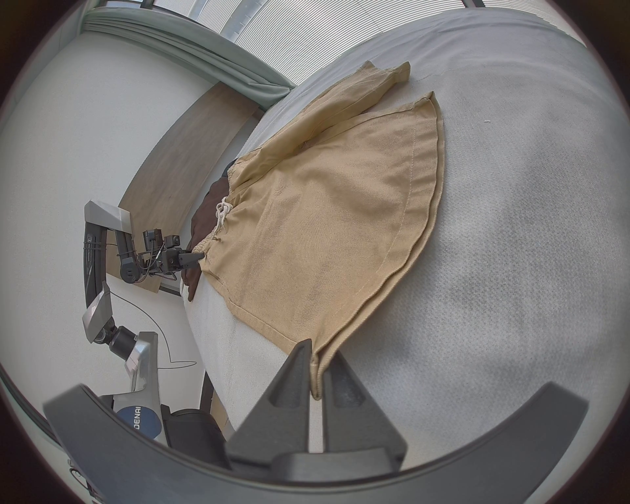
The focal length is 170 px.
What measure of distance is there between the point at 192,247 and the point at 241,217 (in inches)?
13.58

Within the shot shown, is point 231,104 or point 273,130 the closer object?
point 273,130

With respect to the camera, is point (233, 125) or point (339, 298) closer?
point (339, 298)

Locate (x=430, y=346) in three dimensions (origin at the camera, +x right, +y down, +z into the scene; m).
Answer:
(0.055, 0.044, 0.064)

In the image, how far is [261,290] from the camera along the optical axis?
0.576 ft

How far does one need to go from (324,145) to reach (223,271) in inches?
9.41

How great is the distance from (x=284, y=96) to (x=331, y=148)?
1.237 m

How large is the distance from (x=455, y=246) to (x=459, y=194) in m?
0.033

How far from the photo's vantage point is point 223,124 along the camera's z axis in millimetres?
927

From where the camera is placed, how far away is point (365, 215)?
0.121 metres

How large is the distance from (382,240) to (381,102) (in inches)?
7.33

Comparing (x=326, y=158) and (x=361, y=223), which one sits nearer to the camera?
(x=361, y=223)

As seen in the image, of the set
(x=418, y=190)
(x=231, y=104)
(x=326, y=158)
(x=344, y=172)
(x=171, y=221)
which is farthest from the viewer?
(x=231, y=104)

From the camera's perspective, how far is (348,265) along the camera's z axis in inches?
4.58

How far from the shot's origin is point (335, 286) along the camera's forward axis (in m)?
0.117

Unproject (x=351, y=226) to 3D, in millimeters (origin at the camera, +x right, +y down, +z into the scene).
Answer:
(29, -20, 127)

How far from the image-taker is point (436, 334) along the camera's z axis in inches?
2.54

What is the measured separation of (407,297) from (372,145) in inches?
5.40

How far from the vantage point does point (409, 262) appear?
3.30 inches

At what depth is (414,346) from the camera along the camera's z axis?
69 mm

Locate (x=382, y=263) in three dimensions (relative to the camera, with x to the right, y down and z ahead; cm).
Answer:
(4.1, 0.7, 9.9)

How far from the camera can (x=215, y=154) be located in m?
0.913

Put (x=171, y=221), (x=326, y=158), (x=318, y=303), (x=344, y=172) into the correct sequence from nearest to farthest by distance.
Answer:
(x=318, y=303)
(x=344, y=172)
(x=326, y=158)
(x=171, y=221)
